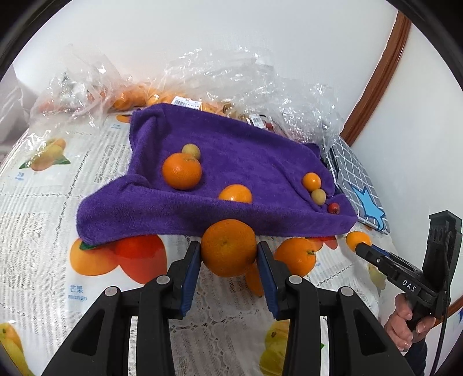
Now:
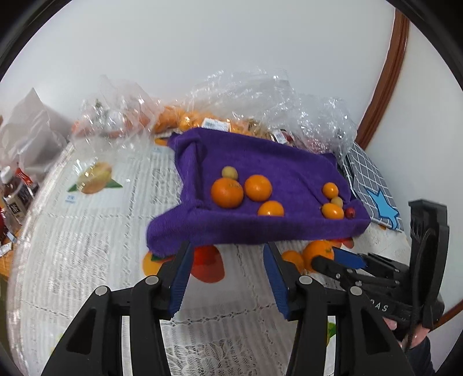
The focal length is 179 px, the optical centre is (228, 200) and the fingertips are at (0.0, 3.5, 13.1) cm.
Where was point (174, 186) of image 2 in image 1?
[125, 164]
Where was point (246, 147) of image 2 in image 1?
[217, 129]
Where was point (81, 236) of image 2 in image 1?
[21, 216]
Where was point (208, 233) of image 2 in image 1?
[151, 219]
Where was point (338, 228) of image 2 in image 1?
[320, 224]
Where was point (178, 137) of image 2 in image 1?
[138, 110]
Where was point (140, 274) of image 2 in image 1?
[66, 264]
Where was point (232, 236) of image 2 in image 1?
[181, 224]
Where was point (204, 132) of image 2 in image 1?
[169, 108]
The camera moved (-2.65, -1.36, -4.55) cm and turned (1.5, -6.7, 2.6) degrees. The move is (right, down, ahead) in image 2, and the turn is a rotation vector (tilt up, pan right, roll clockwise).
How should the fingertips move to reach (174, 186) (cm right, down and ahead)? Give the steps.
In image 1: (125, 164)
Lens distortion: too large to triangulate
Depth by eye ≈ 24.3 cm
Right of the camera ≈ -7.6 cm
Down from the camera ≈ -1.9 cm
Offset = (right, down, depth) − fingertips = (-7.6, -1.9, 24.3) − (0.0, 3.5, 13.1) = (-7.6, -5.4, 11.2) cm
Is that point where the fingertips would close? no
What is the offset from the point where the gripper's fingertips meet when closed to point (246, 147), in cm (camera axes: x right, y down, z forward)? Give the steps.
In image 1: (217, 129)
Lens distortion: too large to triangulate
Depth by eye ≈ 34.7 cm
Right of the camera ≈ 3.6 cm
Down from the camera ≈ -10.6 cm
Offset = (right, down, depth) − fingertips = (3.6, -10.6, 34.7) − (0.0, 3.5, 13.1) = (3.6, -14.1, 21.6) cm
Is that point where the fingertips would close? no
